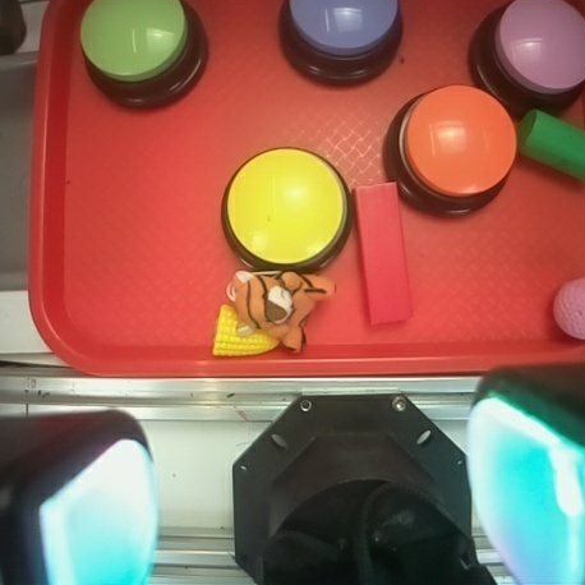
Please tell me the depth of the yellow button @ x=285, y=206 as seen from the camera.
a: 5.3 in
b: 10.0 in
b: 10.0 in

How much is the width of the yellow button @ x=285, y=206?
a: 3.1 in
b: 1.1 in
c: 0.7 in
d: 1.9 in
a: 3.1 in

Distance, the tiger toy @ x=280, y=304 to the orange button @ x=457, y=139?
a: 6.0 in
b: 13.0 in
a: 6.0 in

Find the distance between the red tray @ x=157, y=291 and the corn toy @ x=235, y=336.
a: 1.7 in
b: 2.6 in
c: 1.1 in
b: 2.6 in

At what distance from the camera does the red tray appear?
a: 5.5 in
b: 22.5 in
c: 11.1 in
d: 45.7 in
c: 11.1 in

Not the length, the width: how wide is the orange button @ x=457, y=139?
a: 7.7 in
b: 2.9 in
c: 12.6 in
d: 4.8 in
b: 2.9 in

